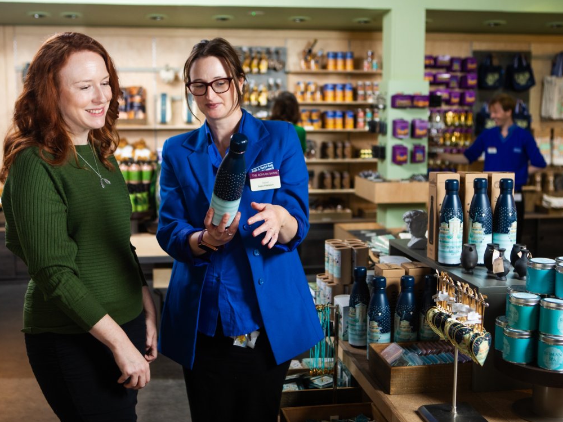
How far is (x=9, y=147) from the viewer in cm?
152

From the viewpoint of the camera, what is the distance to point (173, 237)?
169 centimetres

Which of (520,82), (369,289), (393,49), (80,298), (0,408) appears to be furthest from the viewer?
(520,82)

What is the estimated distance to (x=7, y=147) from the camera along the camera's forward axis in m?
1.54

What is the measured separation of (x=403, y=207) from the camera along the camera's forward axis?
6.83 meters

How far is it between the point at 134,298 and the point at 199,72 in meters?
0.66

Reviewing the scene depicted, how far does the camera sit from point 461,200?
230 centimetres

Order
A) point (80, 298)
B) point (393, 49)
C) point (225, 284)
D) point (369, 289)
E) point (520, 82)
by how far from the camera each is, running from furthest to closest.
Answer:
point (520, 82) → point (393, 49) → point (369, 289) → point (225, 284) → point (80, 298)

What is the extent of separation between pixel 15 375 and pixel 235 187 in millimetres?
3381

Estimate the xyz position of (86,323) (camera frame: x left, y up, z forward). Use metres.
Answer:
(0.46, -0.27, 1.44)

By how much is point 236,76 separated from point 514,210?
1.13 metres

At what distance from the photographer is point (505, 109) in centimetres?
578

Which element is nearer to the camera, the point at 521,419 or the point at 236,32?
the point at 521,419

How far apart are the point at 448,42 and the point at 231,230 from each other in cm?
731

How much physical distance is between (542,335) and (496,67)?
688 cm

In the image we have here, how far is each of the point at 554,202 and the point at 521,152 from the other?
2111 mm

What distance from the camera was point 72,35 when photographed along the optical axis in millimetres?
1596

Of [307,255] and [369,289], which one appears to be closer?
[369,289]

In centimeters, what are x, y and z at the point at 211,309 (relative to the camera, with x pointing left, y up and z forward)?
(20, -28, 172)

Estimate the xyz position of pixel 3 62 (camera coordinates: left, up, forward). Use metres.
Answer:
(3.38, 1.80, 7.43)

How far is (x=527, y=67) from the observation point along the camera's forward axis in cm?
790

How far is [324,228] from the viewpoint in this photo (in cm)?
720

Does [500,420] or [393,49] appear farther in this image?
[393,49]
